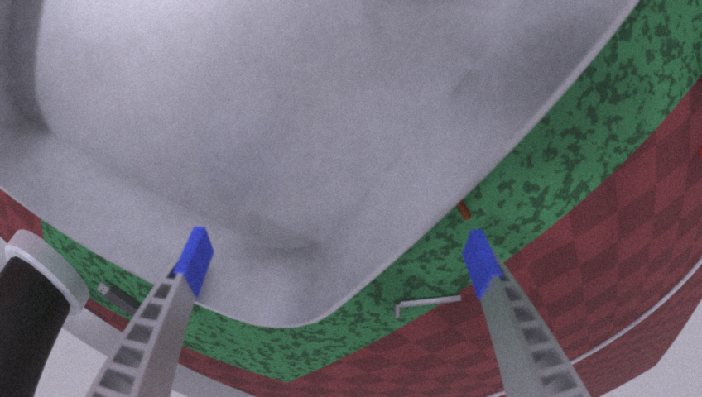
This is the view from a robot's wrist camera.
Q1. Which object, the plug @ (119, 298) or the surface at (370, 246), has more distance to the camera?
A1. the plug @ (119, 298)

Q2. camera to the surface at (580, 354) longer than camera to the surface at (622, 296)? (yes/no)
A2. yes

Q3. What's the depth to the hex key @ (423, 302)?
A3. 17.1 cm

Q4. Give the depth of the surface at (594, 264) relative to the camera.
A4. 16.3 cm

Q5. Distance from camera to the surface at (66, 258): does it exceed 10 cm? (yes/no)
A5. yes

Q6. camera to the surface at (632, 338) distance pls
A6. 28.1 cm

